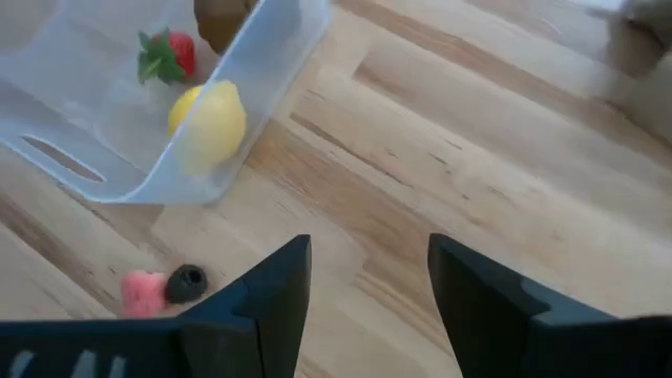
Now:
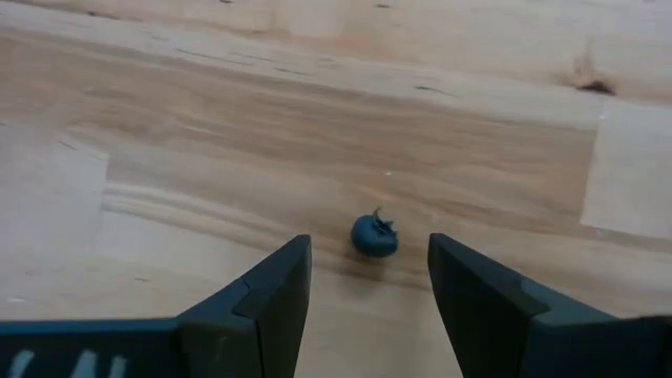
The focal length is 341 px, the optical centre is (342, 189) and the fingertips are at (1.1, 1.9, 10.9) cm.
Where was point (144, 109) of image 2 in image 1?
[396, 237]
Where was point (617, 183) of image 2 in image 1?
out of view
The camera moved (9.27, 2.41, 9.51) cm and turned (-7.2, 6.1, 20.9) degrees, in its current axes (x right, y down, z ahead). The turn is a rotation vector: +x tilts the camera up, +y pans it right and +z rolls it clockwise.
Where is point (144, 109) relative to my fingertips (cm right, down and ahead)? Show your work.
Match in image 1: (396, 237)
Lens distortion: small
Without the rotation = (396, 237) rotated by (7.2, -6.1, -20.9) degrees = (365, 179)
Shift in x = 365 - 144 = 221 px
Pixels from centre = 365 - 342 = 23 px
Depth = (focal length * move right - pixels from centre * move ahead) / shift = (341 * 9.27 - 23 * 9.51) / 221 = (3161.07 - 218.73) / 221 = 2942.34 / 221 = 13.3 cm
Right of the camera = (x - centre x) * depth / focal length = (144 - 342) * 13.3 / 341 = -7.7 cm
Down from the camera = (y - centre y) * depth / focal length = (109 - 189) * 13.3 / 341 = -3.1 cm
Offset = (right, down, depth) - fingertips = (-7.7, -3.1, 13.3) - (1.1, 1.9, 10.9) = (-8.8, -5.0, 2.4) cm
Between the fingers? no
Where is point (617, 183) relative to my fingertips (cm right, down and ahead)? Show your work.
Match in image 1: out of view, so can't triangulate
Estimated depth ≈ 11.8 cm
Right of the camera ≈ 9.7 cm
Down from the camera ≈ -0.2 cm
Offset = (right, down, depth) - fingertips = (9.7, -0.2, 11.8) - (1.1, 1.9, 10.9) = (8.6, -2.1, 0.9) cm
Between the fingers? no
